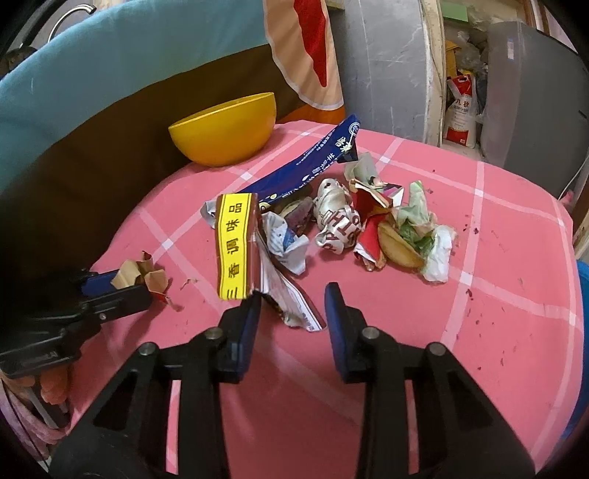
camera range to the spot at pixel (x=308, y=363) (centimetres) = 9.9
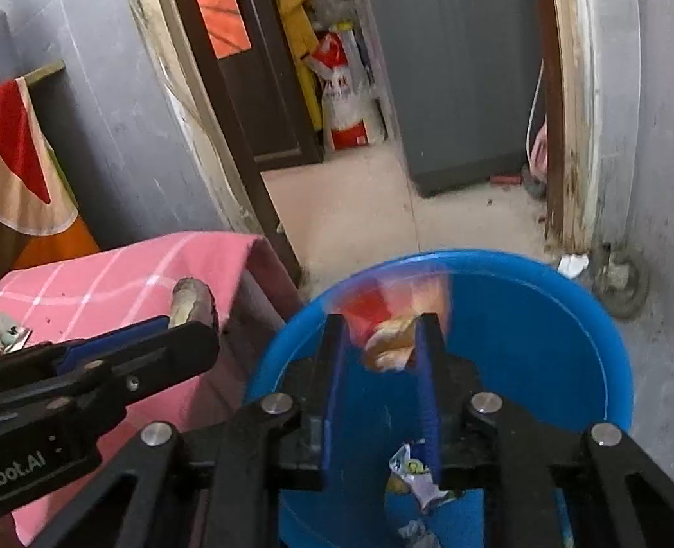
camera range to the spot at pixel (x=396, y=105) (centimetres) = 93.9
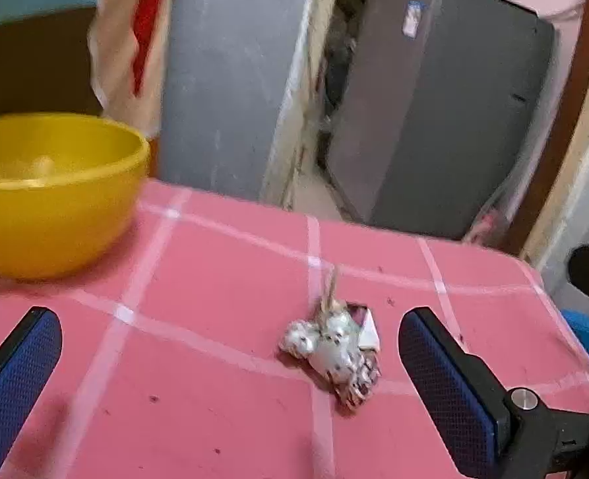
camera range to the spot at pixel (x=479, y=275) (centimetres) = 32.7
